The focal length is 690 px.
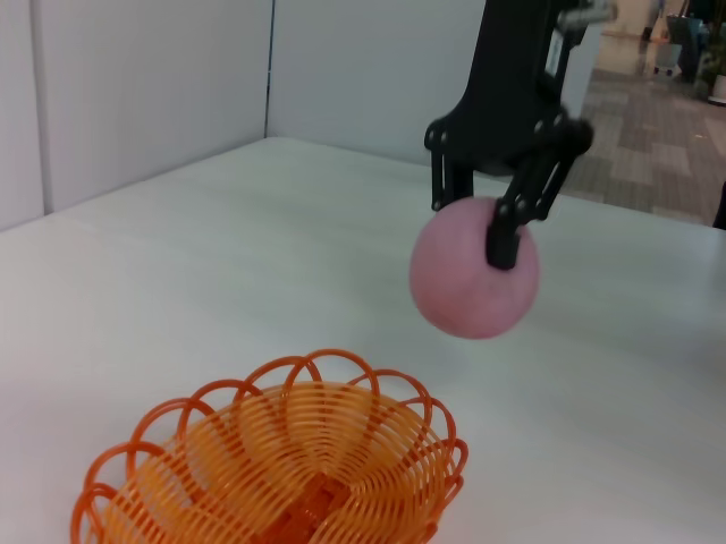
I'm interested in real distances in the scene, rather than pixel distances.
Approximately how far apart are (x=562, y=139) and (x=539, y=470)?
7.00 inches

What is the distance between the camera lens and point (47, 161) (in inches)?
22.19

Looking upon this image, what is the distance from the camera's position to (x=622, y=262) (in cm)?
66.5

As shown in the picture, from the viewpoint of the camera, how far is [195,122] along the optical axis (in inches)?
29.36

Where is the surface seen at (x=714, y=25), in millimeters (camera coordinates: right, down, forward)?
(2083, -1455, 4045)

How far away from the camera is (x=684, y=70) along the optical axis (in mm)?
4192

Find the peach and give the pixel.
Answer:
[467,289]

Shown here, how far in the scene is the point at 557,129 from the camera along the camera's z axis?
0.30m

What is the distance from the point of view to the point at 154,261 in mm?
545

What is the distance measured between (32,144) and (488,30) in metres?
0.38

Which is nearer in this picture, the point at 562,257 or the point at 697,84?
the point at 562,257

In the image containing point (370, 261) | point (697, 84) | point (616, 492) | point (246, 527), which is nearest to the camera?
point (246, 527)

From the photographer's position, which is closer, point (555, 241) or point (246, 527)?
point (246, 527)

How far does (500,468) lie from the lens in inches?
14.51

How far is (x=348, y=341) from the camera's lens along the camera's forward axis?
46.9 cm

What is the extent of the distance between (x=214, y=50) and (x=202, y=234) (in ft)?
0.81

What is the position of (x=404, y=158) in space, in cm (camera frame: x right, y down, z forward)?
(6.3, -15.1, 88.8)

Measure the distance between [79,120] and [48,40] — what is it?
0.07 metres
